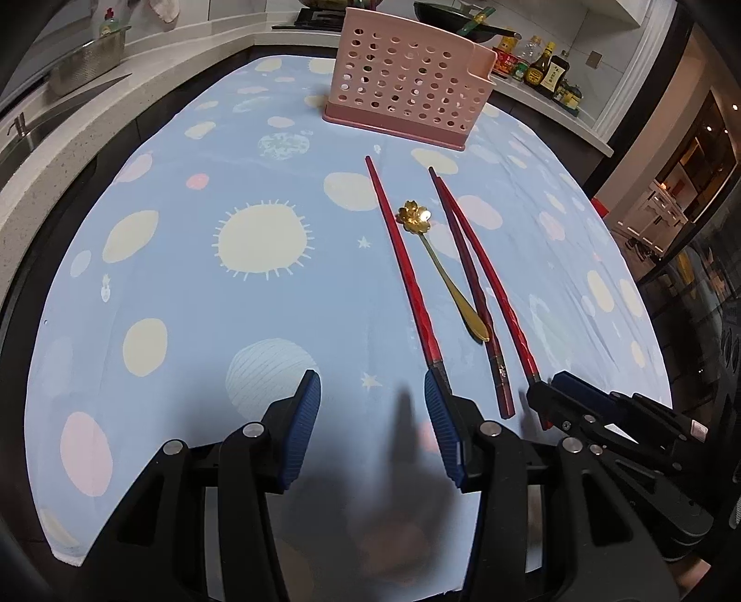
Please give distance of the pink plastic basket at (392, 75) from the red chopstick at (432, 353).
about 11.1 inches
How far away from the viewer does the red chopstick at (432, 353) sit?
about 6.2 inches
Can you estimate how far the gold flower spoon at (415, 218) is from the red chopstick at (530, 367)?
about 5.3 inches
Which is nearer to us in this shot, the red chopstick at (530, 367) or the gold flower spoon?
the red chopstick
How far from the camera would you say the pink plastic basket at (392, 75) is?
about 9.2 inches
